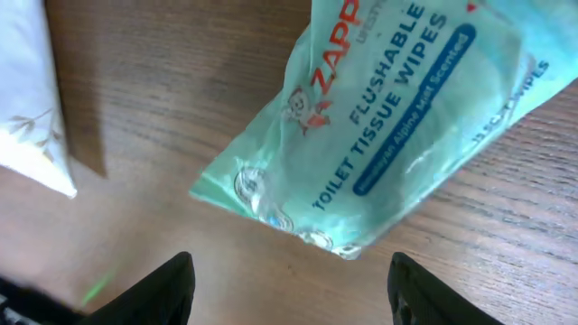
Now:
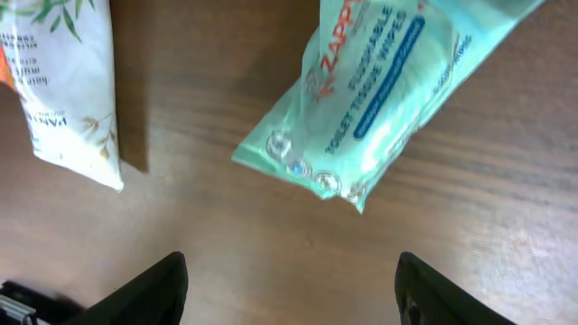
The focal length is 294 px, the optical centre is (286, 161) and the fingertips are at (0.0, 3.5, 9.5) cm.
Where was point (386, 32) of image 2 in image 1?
[412, 44]
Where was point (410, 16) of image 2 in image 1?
[452, 22]
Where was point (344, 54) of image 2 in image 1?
[345, 68]
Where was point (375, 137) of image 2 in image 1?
[383, 195]
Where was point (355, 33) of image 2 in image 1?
[363, 41]
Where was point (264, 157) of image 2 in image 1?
[231, 196]
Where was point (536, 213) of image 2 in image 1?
[573, 277]
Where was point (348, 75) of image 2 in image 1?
[350, 100]
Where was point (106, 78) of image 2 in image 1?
[40, 69]
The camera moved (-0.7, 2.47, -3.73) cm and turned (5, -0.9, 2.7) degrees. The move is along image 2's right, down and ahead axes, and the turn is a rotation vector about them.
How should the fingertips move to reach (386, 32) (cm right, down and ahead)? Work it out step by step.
In image 1: (412, 44)
Lens distortion: small
With the camera's turn undone = (412, 44) rotated by (-5, 0.9, -2.7) degrees = (409, 66)
Shift in y = 66 - 32 = 34 px
Pixels from centre = 66 - 161 = -95 px
Depth = (focal length * move down - pixels from centre * move ahead) / shift = (294 * 2.47 - (-95) * (-3.73)) / 34 = (726.18 - 354.35) / 34 = 371.83 / 34 = 10.9 cm
Right of the camera = (x - centre x) * depth / focal length = (386 - 286) * 10.9 / 294 = 3.7 cm
Down from the camera = (y - centre y) * depth / focal length = (32 - 161) * 10.9 / 294 = -4.8 cm
Offset = (right, down, depth) - fingertips = (3.7, -4.8, 10.9) - (0.0, 3.5, 9.5) = (3.7, -8.3, 1.4) cm
If I closed now, would that point be between the fingertips? no
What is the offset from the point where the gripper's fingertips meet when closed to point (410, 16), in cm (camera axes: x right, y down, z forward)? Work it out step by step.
In image 1: (452, 22)
Lens distortion: small
With the camera's turn undone = (452, 22) rotated by (-5, 0.9, -2.7) degrees = (446, 44)
Shift in x = 446 - 410 = 36 px
Pixels from centre = 446 - 286 = 160 px
Depth = (focal length * move right - pixels from centre * move ahead) / shift = (294 * (-0.7) - 160 * (-3.73)) / 36 = (-205.8 - (-596.8)) / 36 = 391 / 36 = 10.9 cm
Right of the camera = (x - centre x) * depth / focal length = (410 - 286) * 10.9 / 294 = 4.6 cm
Down from the camera = (y - centre y) * depth / focal length = (16 - 161) * 10.9 / 294 = -5.4 cm
Offset = (right, down, depth) - fingertips = (4.6, -5.4, 10.9) - (0.0, 3.5, 9.5) = (4.6, -8.9, 1.4) cm
If I closed now, would that point be between the fingertips? no
